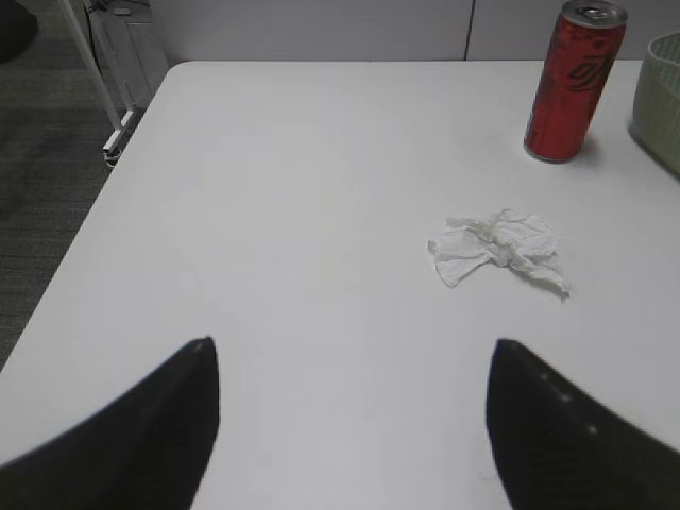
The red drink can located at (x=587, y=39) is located 42cm from the end effector's fingertips.
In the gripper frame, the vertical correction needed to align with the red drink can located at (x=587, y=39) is 7cm up.
